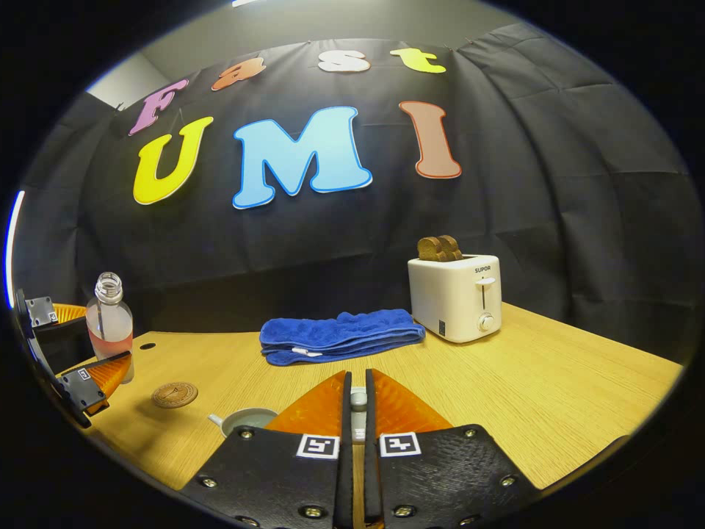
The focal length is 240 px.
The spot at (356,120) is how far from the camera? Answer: 23.4 inches
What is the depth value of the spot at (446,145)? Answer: 24.4 inches
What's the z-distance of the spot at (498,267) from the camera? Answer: 14.2 inches
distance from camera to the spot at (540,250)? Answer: 21.3 inches
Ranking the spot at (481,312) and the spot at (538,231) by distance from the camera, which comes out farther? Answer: the spot at (538,231)
